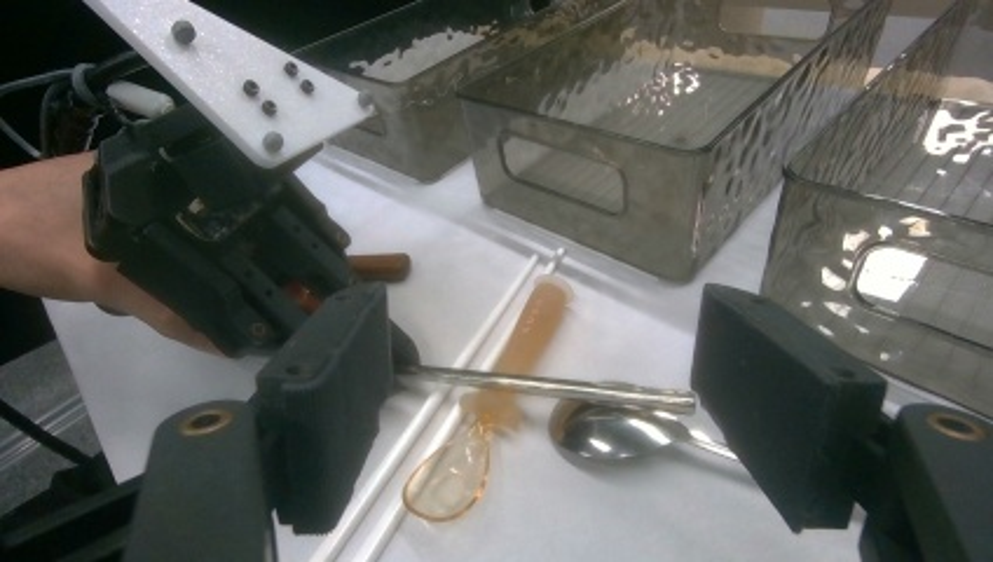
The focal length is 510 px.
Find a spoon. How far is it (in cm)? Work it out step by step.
Pixel: (598, 432)
Edge pixels: (641, 456), (646, 411)
Size in the image = √((646 − 641)² + (456 − 411)²) = 45 px
Actual size ≈ 1.7 cm
Depth = focal length × actual size ÷ size in the image = 510 × 1.7 ÷ 45 = 19.3 cm
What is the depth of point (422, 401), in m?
0.23
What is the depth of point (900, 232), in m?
0.17
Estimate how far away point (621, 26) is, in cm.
38.2
